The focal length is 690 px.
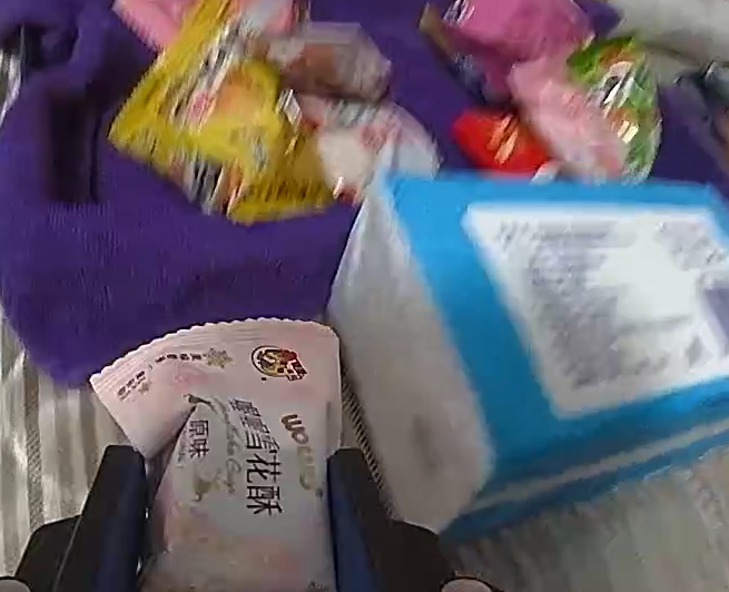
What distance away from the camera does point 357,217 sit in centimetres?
20.3

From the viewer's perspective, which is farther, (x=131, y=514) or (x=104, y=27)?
(x=104, y=27)

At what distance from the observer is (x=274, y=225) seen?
0.189 m

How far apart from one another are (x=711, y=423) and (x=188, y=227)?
169 millimetres

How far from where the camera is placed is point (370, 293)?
0.193 metres

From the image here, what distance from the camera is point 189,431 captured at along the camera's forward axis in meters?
0.114

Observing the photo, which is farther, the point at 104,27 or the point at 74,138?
the point at 104,27

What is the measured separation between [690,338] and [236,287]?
0.135 metres

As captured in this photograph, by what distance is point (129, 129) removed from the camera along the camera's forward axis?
0.238 m

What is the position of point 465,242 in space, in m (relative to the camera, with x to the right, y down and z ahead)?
(0.027, -0.014, 0.177)

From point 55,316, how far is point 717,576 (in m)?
0.235

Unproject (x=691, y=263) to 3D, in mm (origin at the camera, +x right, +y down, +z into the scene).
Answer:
(109, -10, 207)

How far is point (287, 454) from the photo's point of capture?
0.116 m

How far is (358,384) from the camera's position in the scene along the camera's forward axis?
20.5cm

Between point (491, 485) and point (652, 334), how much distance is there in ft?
0.222

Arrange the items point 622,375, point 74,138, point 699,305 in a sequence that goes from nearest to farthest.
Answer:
point 622,375 < point 699,305 < point 74,138

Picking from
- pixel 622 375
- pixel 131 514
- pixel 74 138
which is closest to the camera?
pixel 131 514

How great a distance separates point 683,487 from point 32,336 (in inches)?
8.82

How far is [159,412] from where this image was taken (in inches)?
4.62

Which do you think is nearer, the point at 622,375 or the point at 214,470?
the point at 214,470

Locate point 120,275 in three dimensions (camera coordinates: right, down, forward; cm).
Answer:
(-6.4, -0.5, 17.3)

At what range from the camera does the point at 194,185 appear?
0.686ft

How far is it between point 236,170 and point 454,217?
0.064 meters
